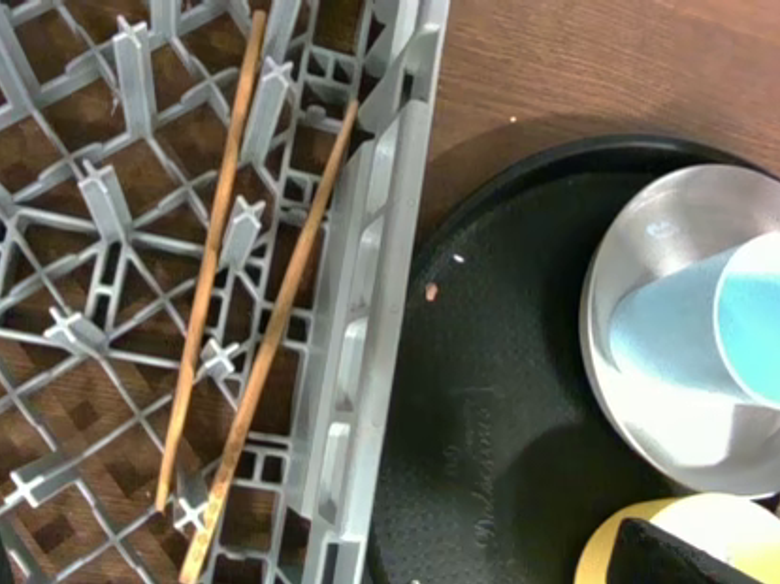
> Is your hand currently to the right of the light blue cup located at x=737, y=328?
no
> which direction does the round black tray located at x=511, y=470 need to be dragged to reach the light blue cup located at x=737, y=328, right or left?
right
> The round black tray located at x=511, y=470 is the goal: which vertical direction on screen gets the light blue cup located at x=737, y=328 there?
down
